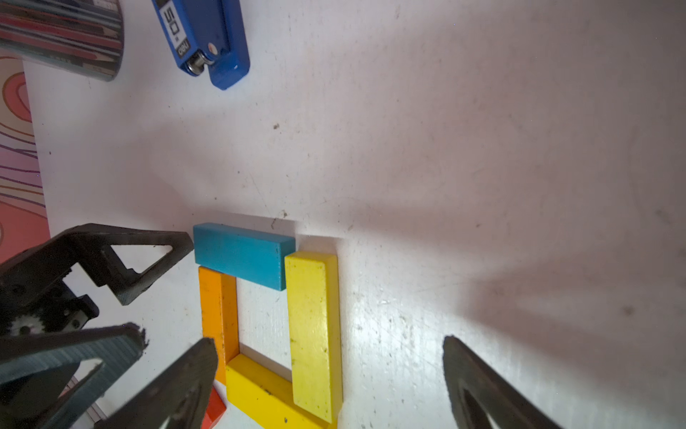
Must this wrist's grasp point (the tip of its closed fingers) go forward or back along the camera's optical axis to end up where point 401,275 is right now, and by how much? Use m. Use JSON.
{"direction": "forward", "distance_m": 0.031}

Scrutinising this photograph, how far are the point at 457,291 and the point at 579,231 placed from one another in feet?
0.164

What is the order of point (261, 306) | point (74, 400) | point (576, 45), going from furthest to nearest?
point (261, 306) > point (74, 400) > point (576, 45)

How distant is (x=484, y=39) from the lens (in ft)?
0.323

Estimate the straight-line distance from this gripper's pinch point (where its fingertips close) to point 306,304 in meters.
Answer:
0.049

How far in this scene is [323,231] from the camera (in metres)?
0.147

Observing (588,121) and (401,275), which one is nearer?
(588,121)

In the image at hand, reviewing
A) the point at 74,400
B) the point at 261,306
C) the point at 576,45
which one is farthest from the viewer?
the point at 261,306

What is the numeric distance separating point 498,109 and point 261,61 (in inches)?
5.49

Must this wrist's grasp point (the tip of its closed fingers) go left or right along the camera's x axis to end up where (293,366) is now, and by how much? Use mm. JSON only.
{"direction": "left", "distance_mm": 27}

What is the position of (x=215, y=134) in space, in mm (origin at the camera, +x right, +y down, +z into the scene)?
(-93, -58, 188)

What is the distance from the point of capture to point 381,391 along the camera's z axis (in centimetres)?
13.9

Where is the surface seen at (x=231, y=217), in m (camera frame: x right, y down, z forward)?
(-0.081, 0.002, 0.189)

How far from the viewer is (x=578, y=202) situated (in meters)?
0.090

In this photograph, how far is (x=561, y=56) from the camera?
0.288 feet

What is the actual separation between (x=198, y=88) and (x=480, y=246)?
0.222 metres

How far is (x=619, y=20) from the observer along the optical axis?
80 mm

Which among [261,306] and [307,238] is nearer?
[307,238]

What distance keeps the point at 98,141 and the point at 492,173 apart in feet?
1.397

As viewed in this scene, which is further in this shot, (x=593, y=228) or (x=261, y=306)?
(x=261, y=306)

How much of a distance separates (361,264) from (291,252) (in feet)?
0.151

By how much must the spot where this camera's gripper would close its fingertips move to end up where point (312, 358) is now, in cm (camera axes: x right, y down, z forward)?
(-1.3, 2.9, 4.8)

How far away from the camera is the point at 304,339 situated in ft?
0.472

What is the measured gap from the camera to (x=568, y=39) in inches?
3.40

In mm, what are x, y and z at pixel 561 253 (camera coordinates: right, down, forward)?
(89, 14, 94)

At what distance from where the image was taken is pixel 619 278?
0.086m
